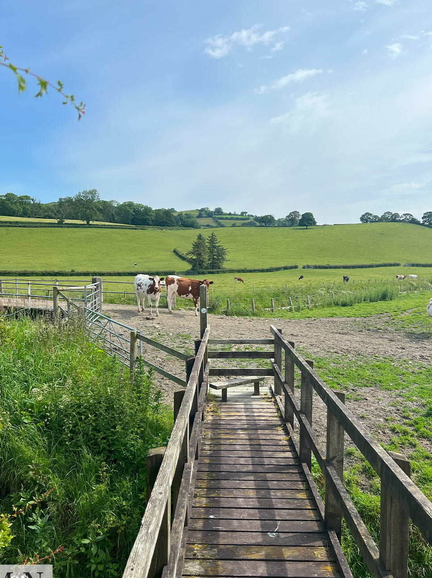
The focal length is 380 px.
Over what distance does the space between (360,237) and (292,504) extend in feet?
270

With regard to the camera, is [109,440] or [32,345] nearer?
[109,440]

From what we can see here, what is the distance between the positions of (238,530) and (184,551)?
0.52m

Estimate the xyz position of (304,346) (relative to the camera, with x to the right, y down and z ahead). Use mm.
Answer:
(3051, 1973, 13056)

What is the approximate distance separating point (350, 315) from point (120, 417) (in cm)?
1800

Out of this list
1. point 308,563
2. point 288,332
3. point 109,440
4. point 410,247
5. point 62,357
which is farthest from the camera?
point 410,247

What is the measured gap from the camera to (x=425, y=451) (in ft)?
20.2

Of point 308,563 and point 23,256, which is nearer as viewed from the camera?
point 308,563

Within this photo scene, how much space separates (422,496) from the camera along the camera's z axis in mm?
1719

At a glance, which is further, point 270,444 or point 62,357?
point 62,357

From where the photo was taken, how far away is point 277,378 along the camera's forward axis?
655cm

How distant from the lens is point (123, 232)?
257 feet

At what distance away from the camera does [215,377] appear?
33.5 feet

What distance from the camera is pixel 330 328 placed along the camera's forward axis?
668 inches

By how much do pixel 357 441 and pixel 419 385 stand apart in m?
8.08

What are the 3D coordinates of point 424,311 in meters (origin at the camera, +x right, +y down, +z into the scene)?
(11.35, 1.26, 20.67)

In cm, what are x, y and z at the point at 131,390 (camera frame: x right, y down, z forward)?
(-123, 147, 555)

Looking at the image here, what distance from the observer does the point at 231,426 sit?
5.61m

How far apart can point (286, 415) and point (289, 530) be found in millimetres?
2382

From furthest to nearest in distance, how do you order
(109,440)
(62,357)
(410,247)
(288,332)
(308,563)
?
1. (410,247)
2. (288,332)
3. (62,357)
4. (109,440)
5. (308,563)

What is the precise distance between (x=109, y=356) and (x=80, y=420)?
10.3 feet

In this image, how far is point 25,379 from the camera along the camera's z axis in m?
5.59

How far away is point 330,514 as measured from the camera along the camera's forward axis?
3178 mm
